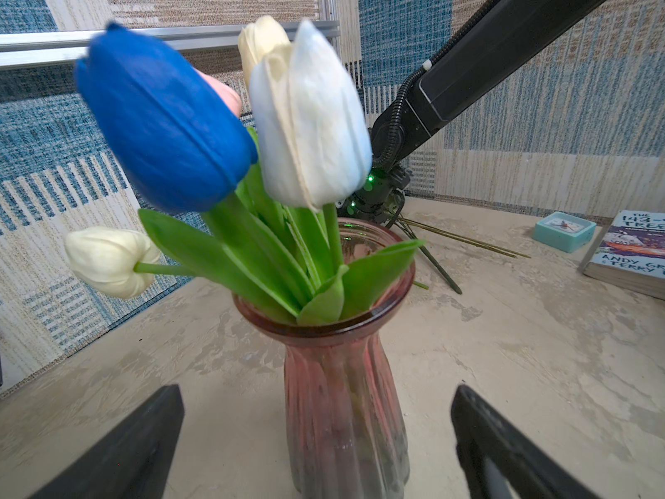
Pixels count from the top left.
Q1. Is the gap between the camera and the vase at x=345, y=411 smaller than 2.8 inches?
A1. Nope

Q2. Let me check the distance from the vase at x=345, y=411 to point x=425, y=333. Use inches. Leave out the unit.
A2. 9.4

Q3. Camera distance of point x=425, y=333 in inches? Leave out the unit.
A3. 15.0

